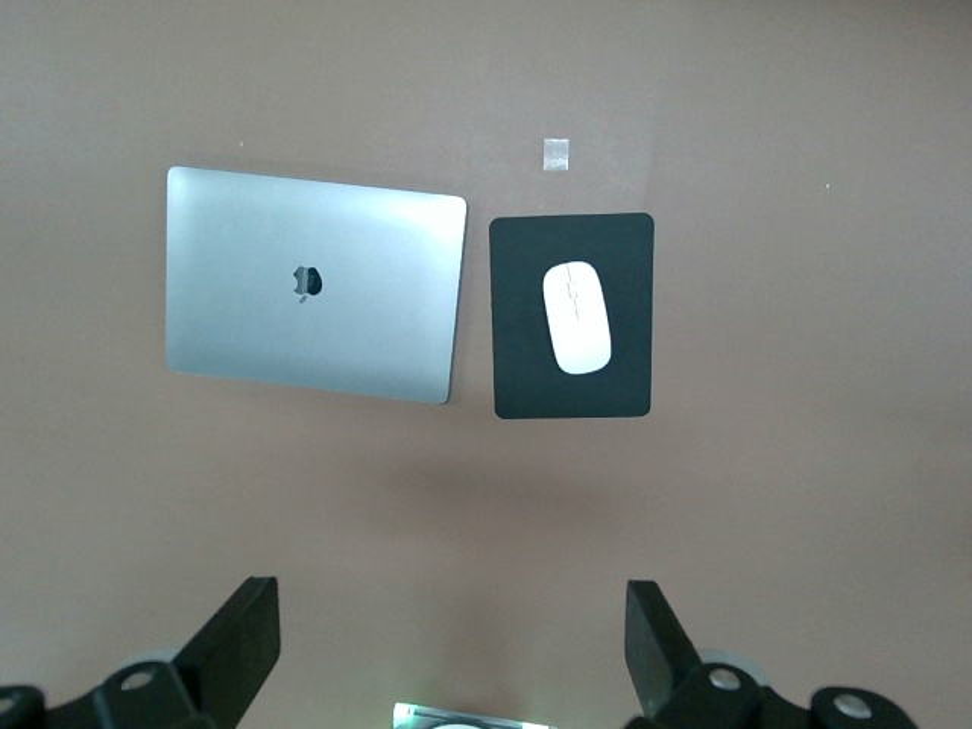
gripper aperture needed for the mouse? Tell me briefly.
A grasp on the mouse requires a jaw opening of about 61 mm.

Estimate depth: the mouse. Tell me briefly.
From the viewpoint of this photo, the mouse is 590 mm away.

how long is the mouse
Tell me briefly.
The span of the mouse along its longest direction is 112 mm.

